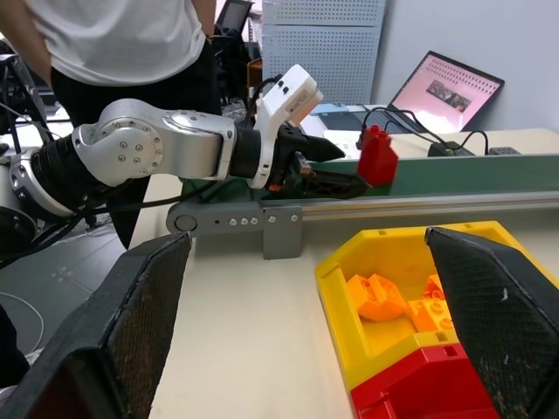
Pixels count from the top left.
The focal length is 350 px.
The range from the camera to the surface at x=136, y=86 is 29.9 in.
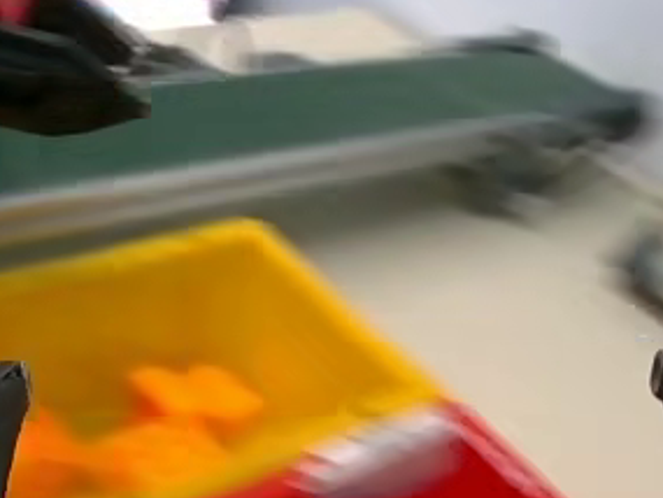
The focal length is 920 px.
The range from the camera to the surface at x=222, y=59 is 28.7 in.
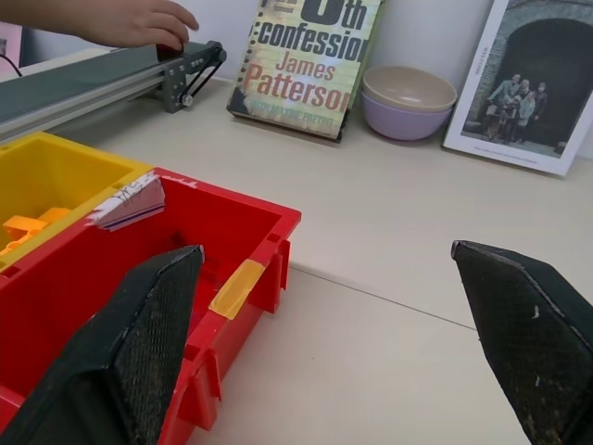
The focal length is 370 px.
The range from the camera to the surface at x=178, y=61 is 20.3 in.
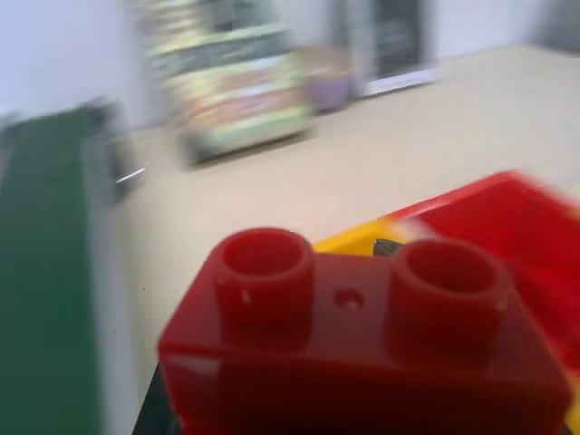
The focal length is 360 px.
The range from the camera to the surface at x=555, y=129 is 18.4 in.
